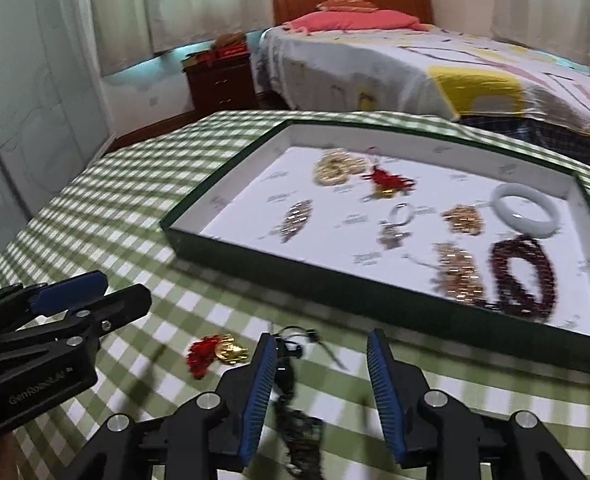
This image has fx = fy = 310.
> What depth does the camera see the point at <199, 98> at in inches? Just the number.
74.5
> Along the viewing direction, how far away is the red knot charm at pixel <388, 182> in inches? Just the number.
10.0
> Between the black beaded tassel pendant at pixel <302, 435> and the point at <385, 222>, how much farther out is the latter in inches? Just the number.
4.5
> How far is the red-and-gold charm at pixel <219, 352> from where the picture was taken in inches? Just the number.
6.4
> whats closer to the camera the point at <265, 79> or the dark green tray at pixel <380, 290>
dark green tray at pixel <380, 290>
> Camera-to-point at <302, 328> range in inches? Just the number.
6.8
